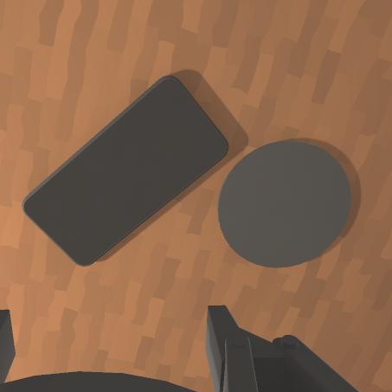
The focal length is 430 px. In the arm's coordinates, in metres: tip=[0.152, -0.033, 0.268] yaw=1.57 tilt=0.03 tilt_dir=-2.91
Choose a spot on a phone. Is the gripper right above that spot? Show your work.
Phone: at (126, 172)
Going straight down, the gripper lands at: (126, 186)
Gap right in the image ≈ 0.000 m
Gap up in the image ≈ 0.011 m
Image right, in the arm's axes = (cos(yaw), sin(yaw)) = (cos(1.57), sin(1.57)) = (0.001, 1.000)
Image up, in the arm's axes = (-sin(yaw), cos(yaw)) = (-1.000, 0.001)
Move = gap right × image right + gap up × image up = 0.000 × (0.001, 1.000) + 0.011 × (-1.000, 0.001) = (-0.011, 0.000) m
Goal = tip + move = (0.152, -0.033) + (-0.011, 0.000) = (0.141, -0.033) m
Distance to move = √((-0.011)² + 0.000²) = 0.011 m
Lined up (within 0.02 m)? 0.011 < 0.02, so yes
